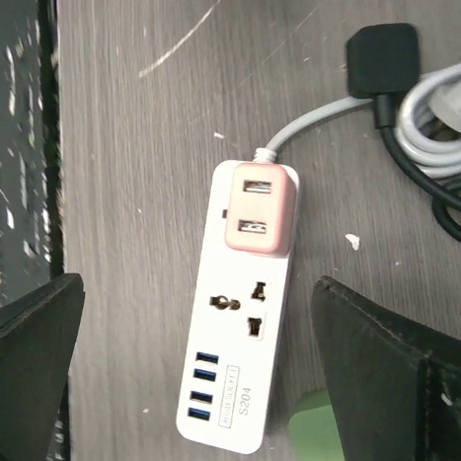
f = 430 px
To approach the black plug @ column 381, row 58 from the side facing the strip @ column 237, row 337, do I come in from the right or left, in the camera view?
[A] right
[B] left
[B] left
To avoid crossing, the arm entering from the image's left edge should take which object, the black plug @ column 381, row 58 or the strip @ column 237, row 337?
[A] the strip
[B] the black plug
[A] the strip
